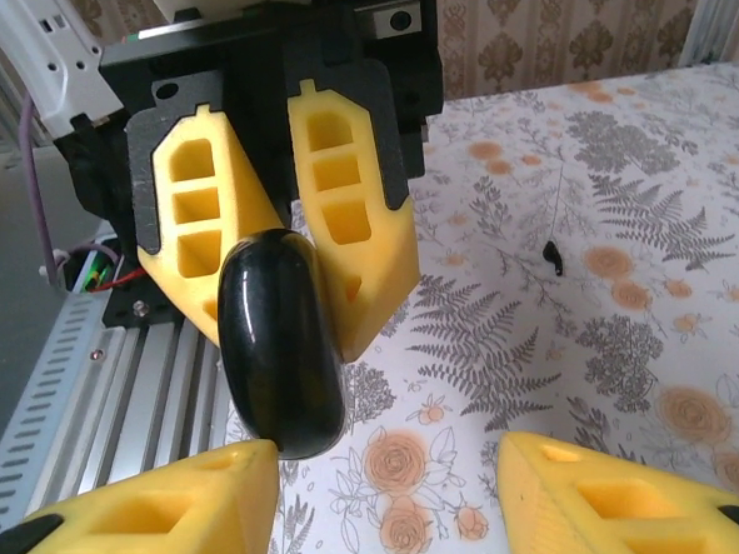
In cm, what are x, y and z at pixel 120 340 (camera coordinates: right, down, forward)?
(-20.8, 5.3, 41.2)

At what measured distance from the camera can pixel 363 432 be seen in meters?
0.33

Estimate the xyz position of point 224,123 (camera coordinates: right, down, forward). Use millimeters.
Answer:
(-37, -39, 123)

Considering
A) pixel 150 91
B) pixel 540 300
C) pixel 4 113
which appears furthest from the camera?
pixel 4 113

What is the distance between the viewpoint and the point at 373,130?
4.61 inches

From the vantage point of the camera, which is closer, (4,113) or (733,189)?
(733,189)

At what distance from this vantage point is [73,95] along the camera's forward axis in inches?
14.07

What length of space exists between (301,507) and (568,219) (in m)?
0.34

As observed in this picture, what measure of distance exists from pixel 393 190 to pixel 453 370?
0.26m

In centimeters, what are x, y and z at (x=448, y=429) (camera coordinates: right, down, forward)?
(5.2, 10.1, 32.2)

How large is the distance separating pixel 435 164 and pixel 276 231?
0.48 meters

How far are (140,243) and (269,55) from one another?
61 millimetres

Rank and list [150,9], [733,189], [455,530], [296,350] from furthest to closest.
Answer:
1. [150,9]
2. [733,189]
3. [455,530]
4. [296,350]

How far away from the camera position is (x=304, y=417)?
0.305ft

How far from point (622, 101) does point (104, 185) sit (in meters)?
0.61

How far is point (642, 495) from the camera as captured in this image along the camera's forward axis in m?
0.07

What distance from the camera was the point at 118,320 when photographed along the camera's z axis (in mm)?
421

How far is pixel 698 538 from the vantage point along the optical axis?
5.7cm

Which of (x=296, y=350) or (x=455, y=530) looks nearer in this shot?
(x=296, y=350)

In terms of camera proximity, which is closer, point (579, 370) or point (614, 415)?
point (614, 415)

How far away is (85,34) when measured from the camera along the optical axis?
0.36 m

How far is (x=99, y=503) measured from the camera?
68 mm
